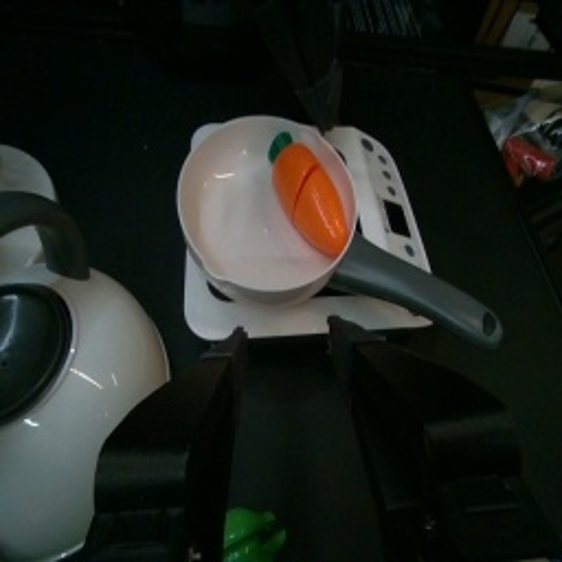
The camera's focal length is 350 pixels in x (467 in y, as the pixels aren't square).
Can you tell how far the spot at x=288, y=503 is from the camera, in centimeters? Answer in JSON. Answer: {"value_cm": 21}
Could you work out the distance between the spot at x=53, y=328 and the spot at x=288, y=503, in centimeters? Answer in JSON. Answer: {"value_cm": 15}
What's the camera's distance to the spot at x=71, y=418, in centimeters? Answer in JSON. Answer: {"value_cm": 16}
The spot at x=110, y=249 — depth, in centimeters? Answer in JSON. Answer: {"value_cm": 27}
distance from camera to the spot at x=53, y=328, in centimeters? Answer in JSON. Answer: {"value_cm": 16}
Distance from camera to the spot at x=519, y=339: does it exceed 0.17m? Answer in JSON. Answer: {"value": true}
